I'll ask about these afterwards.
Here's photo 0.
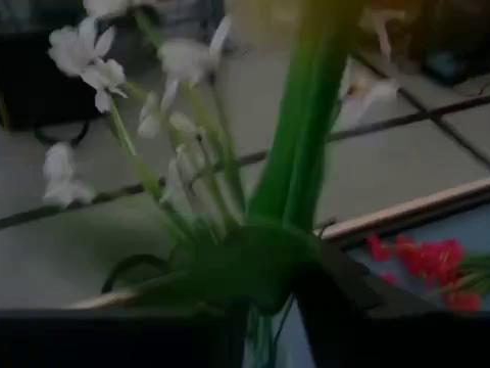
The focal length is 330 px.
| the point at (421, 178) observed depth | 1.67 meters |
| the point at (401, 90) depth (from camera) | 2.21 meters |
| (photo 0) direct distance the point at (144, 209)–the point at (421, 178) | 1.39 meters |
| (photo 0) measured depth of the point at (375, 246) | 0.41 meters |
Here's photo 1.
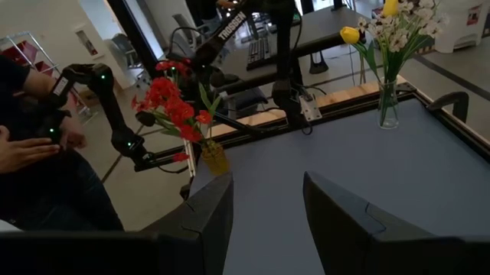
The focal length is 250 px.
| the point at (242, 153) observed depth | 0.84 meters |
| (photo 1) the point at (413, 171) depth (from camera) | 0.56 meters |
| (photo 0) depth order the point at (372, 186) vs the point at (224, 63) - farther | the point at (224, 63) |
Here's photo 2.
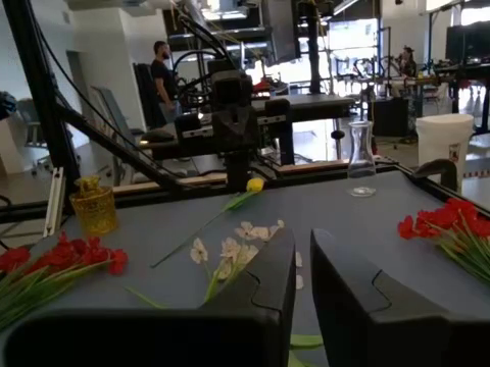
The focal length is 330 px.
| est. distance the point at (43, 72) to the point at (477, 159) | 3.94 meters |
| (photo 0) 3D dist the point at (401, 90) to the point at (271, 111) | 0.90 meters |
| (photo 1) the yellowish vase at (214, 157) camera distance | 0.76 meters |
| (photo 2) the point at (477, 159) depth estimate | 3.35 meters |
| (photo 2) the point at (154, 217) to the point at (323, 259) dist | 0.62 meters |
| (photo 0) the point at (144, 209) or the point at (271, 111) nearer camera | the point at (144, 209) |
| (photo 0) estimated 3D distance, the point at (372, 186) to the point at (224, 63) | 1.52 meters |
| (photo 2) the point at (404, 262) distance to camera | 0.41 meters |
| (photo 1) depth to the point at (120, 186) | 2.56 meters |
